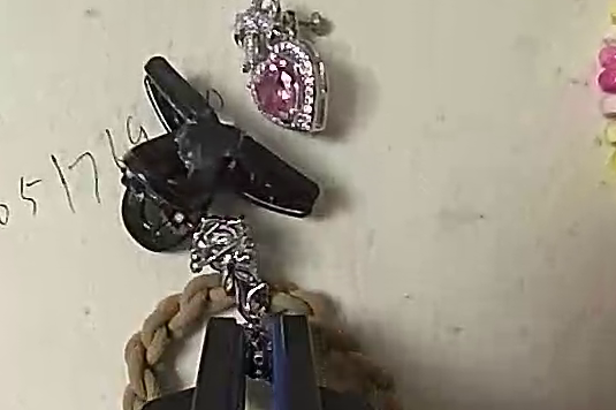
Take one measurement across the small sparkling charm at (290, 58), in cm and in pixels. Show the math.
Real size ≈ 1.6 cm
Edge pixels: (243, 60), (318, 57)
Apparent size = √((318 − 243)² + (60 − 57)²) = 75 px
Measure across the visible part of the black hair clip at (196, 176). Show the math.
Real size ≈ 3.0 cm
Edge pixels: (140, 245), (236, 128)
Apparent size = √((236 − 140)² + (245 − 128)²) = 151 px
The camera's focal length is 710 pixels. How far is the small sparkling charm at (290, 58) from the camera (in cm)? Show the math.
Distance = focal length × real size / apparent size = 710 × 1.6 / 75 = 15.1 cm
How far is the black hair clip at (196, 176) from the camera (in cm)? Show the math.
Distance = focal length × real size / apparent size = 710 × 3.0 / 151 = 14.1 cm
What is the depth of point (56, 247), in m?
0.140
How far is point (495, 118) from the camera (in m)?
0.154
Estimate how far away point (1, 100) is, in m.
0.150
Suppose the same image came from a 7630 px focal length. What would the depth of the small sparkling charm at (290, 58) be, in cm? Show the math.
Distance = focal length × real size / apparent size = 7630 × 1.6 / 75 = 162.8 cm
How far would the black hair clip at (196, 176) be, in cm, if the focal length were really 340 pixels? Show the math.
Distance = focal length × real size / apparent size = 340 × 3.0 / 151 = 6.8 cm
